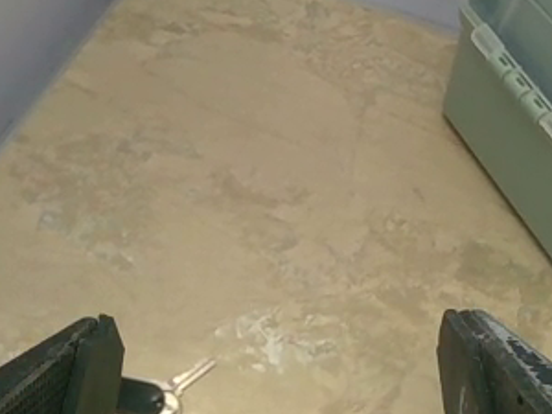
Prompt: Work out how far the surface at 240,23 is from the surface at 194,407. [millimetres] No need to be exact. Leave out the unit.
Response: 342

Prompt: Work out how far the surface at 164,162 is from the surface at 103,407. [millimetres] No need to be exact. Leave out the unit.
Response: 442

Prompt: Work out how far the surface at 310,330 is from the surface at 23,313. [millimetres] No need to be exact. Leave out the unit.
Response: 175

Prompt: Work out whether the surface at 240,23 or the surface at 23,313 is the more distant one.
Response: surface at 240,23

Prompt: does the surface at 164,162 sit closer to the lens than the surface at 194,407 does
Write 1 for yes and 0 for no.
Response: 0

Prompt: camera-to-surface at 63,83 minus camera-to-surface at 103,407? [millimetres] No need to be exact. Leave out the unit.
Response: 468

